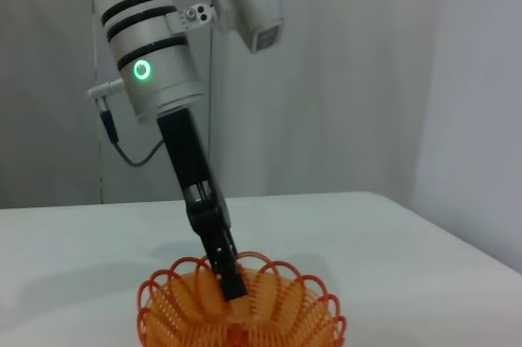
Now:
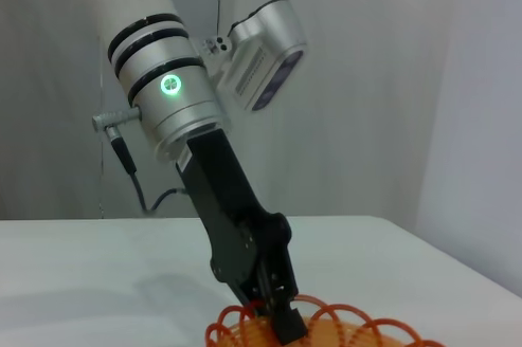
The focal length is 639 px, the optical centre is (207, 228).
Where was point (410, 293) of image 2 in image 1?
[403, 269]
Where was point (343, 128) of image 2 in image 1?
[339, 103]
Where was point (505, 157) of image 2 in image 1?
[498, 127]
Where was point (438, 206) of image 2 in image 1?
[433, 180]
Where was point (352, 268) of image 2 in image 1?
[344, 245]
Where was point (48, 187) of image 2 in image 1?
[46, 173]
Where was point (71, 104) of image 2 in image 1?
[66, 88]
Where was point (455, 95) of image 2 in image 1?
[448, 65]
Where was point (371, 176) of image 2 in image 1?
[367, 150]
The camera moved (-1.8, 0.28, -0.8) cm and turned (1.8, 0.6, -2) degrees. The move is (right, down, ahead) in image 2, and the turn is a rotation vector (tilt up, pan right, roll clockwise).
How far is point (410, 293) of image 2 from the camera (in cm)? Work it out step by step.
In image 1: (403, 269)
Lens distortion: small
With the camera's turn undone = (403, 269) rotated by (-1.8, -0.6, 2) degrees = (394, 296)
Shift in x = 394 - 410 = -16 px
Pixels from centre = 394 - 207 = 187 px
Depth = (focal length * move right - pixels from centre * move ahead) / shift = (639 * (-1.8) - 187 * (-0.8)) / (-16) = (-1150.2 - (-149.6)) / (-16) = -1000.6 / (-16) = 62.5 cm
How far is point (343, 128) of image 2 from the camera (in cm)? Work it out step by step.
In image 1: (339, 103)
Lens distortion: small
With the camera's turn undone = (339, 103) rotated by (-1.8, -0.6, 2) degrees = (335, 128)
Shift in x = 335 - 343 = -8 px, too small to triangulate
Estimated depth: about 123.3 cm
